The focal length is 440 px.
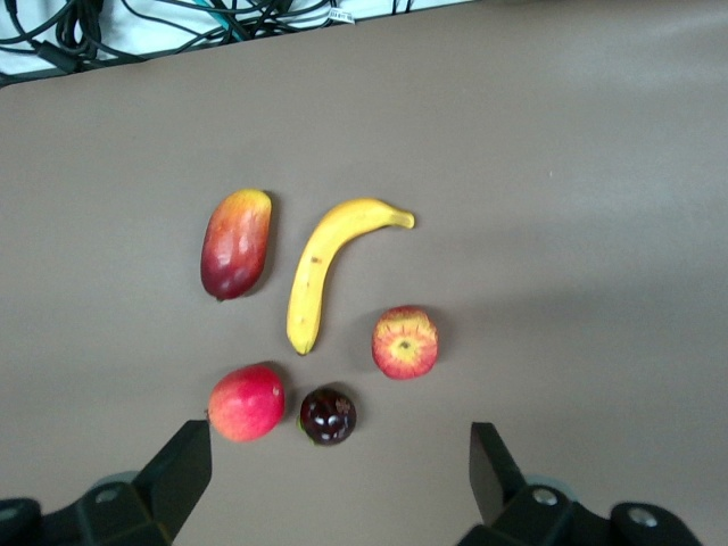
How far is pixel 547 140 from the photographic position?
46.6 cm

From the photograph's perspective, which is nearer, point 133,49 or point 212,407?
point 212,407

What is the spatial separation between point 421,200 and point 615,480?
0.379 m

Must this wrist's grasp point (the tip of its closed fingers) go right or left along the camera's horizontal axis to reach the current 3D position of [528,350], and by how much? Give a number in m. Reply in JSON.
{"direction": "right", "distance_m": 0.187}

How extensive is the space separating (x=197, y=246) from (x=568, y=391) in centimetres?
44.6

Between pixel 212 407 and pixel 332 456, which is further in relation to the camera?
pixel 332 456

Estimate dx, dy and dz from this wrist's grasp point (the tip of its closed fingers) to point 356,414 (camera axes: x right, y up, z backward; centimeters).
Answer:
(-0.2, -8.6, -31.4)

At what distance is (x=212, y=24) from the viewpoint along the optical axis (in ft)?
1.590

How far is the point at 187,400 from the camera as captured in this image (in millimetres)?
516

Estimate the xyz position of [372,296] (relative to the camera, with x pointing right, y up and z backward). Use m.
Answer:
(0.005, -0.021, -0.492)

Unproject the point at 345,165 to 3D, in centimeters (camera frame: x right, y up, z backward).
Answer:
(-2.5, 12.3, -48.4)

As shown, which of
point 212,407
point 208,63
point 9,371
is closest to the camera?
point 212,407

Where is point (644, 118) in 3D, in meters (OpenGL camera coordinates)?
(0.290, 0.167, -0.458)

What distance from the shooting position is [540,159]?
0.468m

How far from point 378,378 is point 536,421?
0.597 ft

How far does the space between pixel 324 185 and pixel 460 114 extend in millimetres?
165

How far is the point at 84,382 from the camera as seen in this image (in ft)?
1.717

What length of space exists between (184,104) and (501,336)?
43.7 cm

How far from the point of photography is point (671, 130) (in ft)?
1.498

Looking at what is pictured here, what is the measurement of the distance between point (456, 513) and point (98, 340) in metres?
0.465

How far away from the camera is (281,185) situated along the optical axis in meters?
0.491

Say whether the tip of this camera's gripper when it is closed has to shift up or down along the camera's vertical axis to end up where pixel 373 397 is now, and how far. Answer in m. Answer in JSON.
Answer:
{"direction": "down", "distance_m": 0.074}

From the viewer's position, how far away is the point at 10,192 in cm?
51.2

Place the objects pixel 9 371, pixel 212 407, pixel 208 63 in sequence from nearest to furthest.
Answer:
pixel 212 407
pixel 208 63
pixel 9 371

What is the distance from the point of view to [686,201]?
460 millimetres

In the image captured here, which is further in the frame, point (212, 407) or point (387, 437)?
point (387, 437)

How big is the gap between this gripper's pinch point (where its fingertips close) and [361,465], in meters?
0.375
